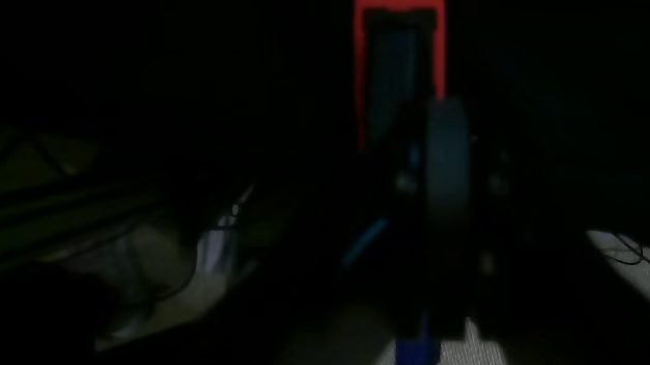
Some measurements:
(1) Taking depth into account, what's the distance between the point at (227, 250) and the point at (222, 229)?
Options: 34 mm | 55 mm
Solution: 34 mm
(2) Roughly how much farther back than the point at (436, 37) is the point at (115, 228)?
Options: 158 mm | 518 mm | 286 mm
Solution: 518 mm
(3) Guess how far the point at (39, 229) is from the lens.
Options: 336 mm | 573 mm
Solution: 573 mm
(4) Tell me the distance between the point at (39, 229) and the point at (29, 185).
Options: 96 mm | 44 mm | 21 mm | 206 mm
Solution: 44 mm
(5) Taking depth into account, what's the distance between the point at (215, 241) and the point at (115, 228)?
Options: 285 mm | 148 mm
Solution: 285 mm
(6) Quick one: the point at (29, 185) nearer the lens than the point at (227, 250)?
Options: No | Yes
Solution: Yes
